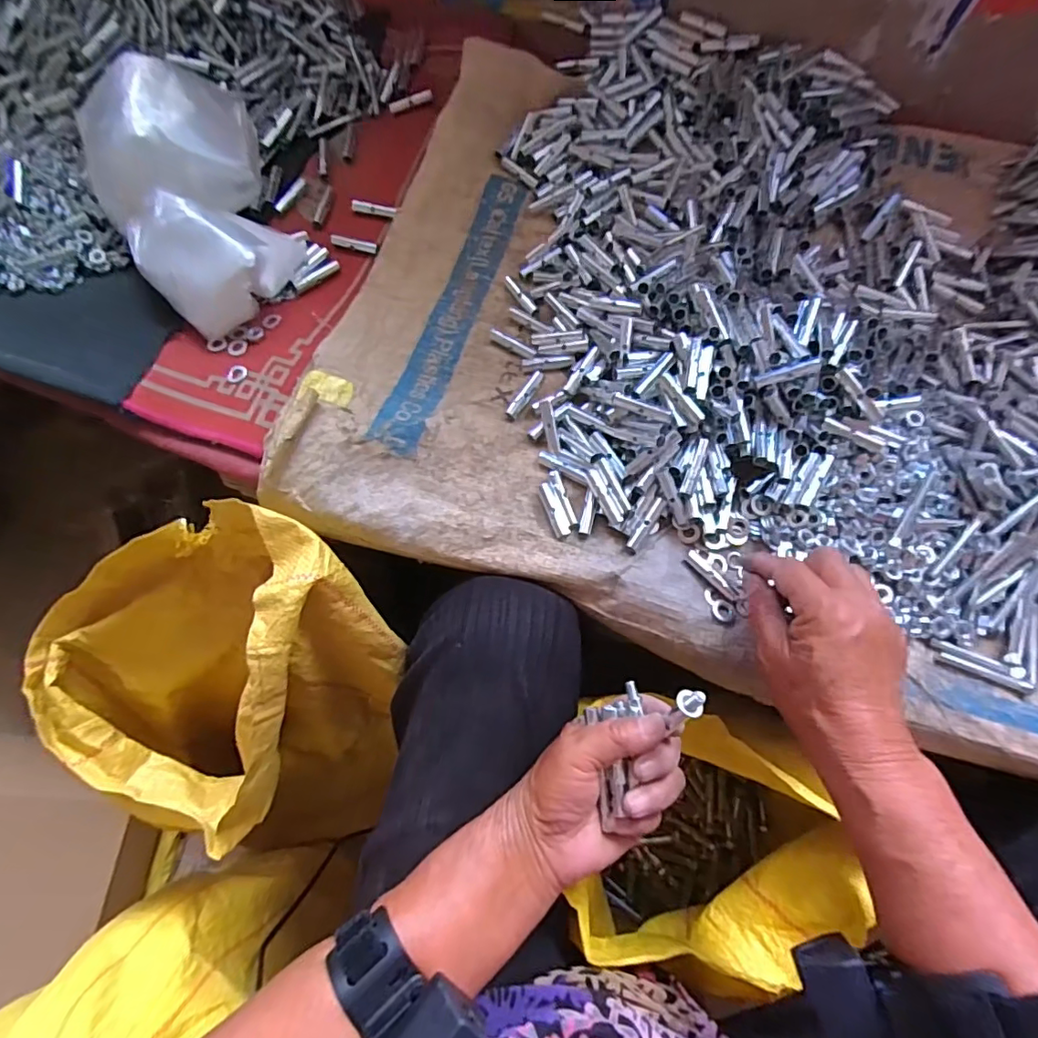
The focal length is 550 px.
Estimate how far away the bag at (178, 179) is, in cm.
44.7
